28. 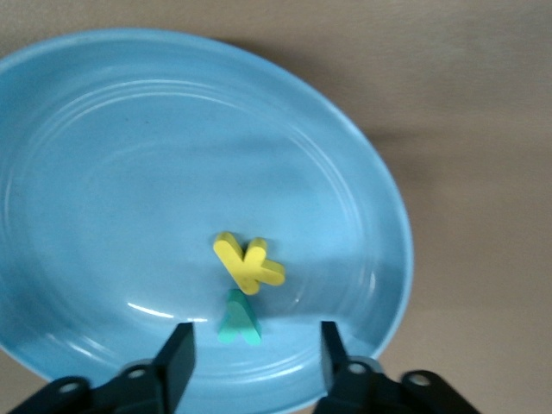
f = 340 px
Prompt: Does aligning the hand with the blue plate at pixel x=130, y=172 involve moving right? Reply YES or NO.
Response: NO

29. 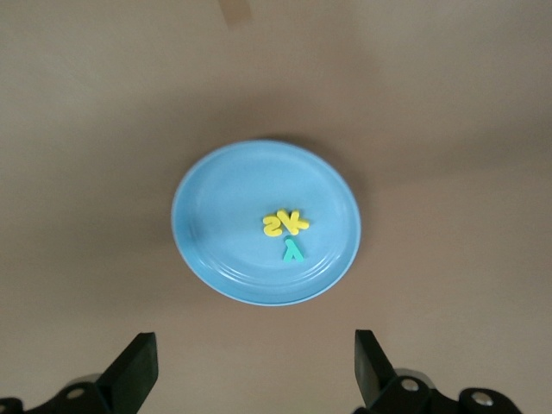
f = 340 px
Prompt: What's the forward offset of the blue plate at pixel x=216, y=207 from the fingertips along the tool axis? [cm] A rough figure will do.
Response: about 21 cm

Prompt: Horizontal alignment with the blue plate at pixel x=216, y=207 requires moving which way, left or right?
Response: left

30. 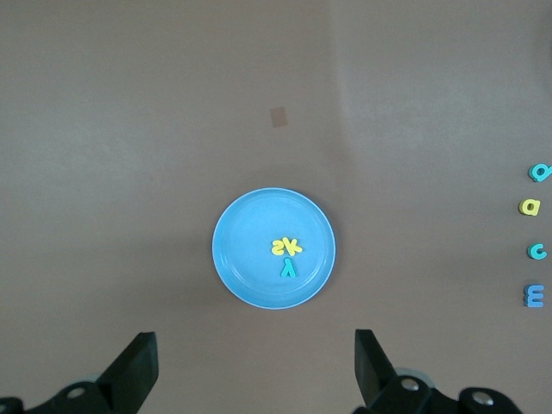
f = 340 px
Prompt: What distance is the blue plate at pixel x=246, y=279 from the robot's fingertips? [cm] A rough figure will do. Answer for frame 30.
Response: about 40 cm

